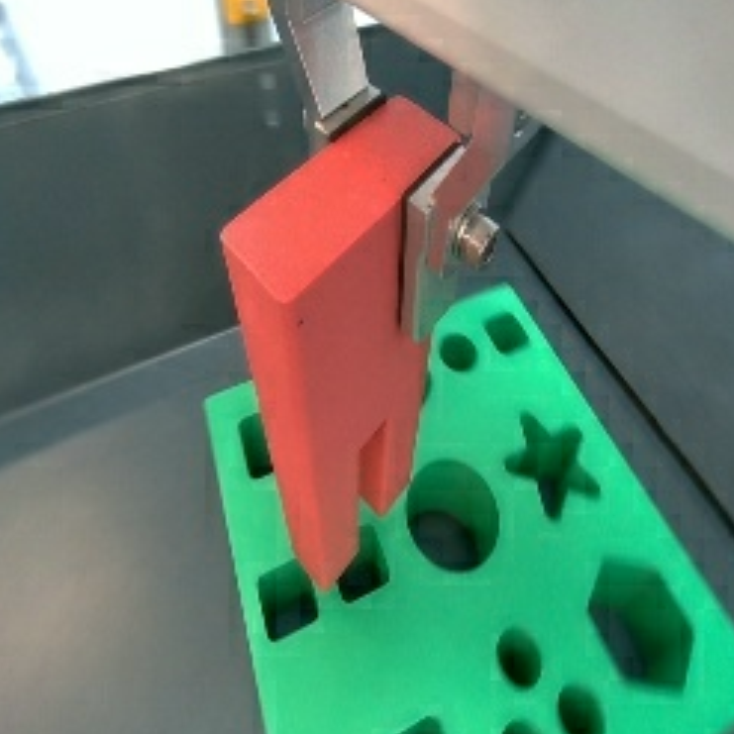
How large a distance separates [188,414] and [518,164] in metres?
0.340

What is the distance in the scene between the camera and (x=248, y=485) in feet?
0.863

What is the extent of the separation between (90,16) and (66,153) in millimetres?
116

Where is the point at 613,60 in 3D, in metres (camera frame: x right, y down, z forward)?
(0.035, -0.032, 0.065)

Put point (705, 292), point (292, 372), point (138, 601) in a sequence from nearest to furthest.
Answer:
point (292, 372) → point (138, 601) → point (705, 292)

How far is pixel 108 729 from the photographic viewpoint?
9.60 inches

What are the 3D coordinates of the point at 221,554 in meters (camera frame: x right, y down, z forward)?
(-0.093, 0.089, 0.293)

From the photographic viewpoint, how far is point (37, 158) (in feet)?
0.925

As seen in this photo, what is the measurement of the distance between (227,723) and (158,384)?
0.630 feet

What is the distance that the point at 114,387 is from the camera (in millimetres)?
352

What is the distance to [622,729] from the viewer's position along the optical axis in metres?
0.211

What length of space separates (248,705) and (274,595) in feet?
0.156

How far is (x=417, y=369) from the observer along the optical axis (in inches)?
6.59

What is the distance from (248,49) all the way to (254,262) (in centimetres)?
26.7

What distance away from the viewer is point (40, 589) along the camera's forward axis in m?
0.277

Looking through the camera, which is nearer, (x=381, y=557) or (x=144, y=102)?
(x=381, y=557)

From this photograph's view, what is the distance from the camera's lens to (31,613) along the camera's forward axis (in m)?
0.270

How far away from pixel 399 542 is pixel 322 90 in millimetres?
184

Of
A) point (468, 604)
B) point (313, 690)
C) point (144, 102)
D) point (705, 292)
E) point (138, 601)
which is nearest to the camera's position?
point (313, 690)

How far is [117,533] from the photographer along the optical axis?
0.972 feet

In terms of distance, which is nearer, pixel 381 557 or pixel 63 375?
pixel 381 557

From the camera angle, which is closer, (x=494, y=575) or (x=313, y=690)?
(x=313, y=690)

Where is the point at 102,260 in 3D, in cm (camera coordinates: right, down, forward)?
(-18.6, -5.7, 32.3)
